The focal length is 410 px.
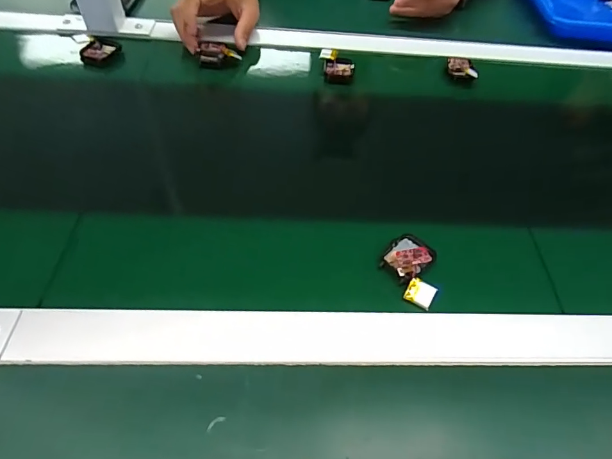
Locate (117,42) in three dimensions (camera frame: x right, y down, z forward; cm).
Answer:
(-24.0, -23.9, 54.2)

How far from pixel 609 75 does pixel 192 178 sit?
3.682ft

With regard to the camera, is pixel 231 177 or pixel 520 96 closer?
pixel 231 177

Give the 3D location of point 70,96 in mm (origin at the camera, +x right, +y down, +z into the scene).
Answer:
(-397, -225, 720)

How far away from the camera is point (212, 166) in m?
0.884

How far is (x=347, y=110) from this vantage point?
1.068 metres

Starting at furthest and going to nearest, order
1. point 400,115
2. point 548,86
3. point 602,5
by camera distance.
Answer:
point 400,115, point 548,86, point 602,5

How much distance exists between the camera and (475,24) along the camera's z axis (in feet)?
2.605

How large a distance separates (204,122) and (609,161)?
3.822 ft

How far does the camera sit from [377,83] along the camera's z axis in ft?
3.797

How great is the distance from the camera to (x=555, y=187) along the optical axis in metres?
1.286

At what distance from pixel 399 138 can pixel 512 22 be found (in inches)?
30.70

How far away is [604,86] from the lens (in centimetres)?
110.8

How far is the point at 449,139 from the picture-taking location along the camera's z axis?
4.734 ft

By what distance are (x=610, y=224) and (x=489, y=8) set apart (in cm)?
86.5

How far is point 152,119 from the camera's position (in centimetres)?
72.2

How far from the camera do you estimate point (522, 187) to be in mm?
1338

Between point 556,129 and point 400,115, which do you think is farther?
point 400,115

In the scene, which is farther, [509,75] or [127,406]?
[509,75]

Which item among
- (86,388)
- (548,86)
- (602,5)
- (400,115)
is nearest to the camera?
(86,388)

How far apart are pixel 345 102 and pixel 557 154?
0.719 m

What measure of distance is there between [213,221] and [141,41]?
0.436 metres

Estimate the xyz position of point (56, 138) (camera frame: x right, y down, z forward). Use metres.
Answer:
(-0.439, -0.160, 0.751)
